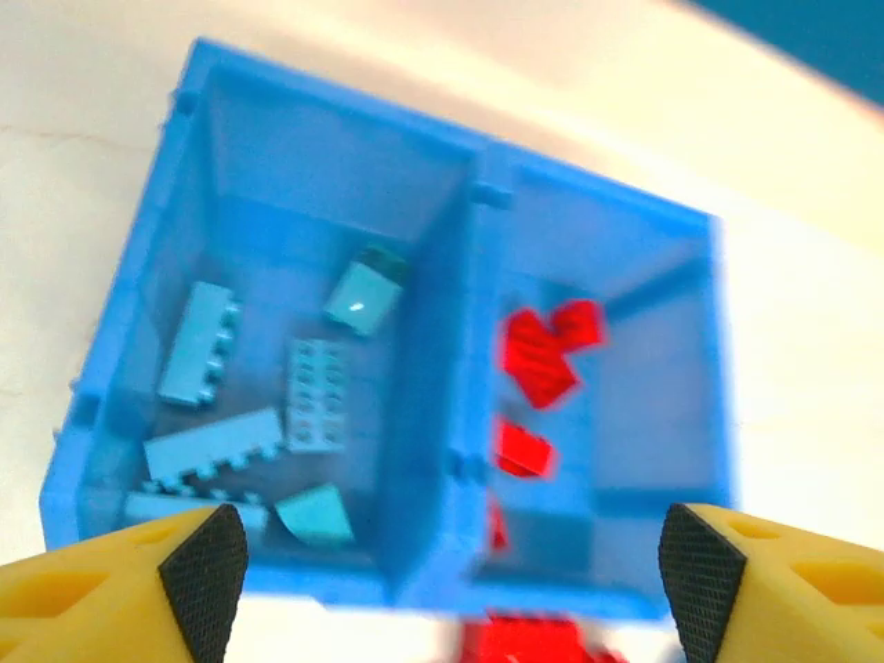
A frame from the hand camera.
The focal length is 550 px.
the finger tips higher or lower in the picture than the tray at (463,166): lower
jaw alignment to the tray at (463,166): 8 millimeters right and 25 millimeters up
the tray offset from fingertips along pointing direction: 231 millimeters
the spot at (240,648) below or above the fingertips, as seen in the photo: below
